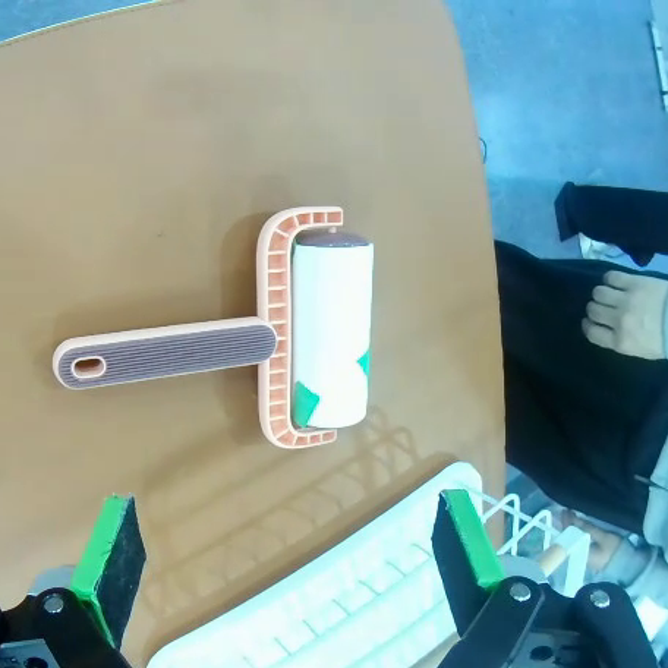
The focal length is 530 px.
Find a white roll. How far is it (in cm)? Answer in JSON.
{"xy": [331, 262], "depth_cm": 25.0}
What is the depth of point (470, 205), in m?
0.351
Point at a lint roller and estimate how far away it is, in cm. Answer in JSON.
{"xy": [305, 340], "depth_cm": 26.7}
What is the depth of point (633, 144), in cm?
209.3
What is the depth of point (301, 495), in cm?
34.2
